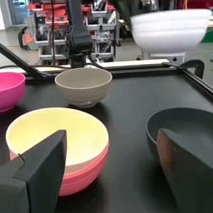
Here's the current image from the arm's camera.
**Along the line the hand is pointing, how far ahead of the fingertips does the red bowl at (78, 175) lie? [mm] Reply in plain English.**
The axial distance from the jaws to the red bowl at (78, 175) is 118 mm.

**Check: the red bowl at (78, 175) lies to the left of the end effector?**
yes

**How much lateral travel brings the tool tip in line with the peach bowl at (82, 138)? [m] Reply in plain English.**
The lateral offset of the peach bowl at (82, 138) from the gripper fingertips is 0.025 m left.

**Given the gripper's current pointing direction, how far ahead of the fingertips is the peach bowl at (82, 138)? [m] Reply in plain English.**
Ignoring sideways offset, the peach bowl at (82, 138) is ahead of the fingertips along the gripper's pointing direction by 0.219 m.

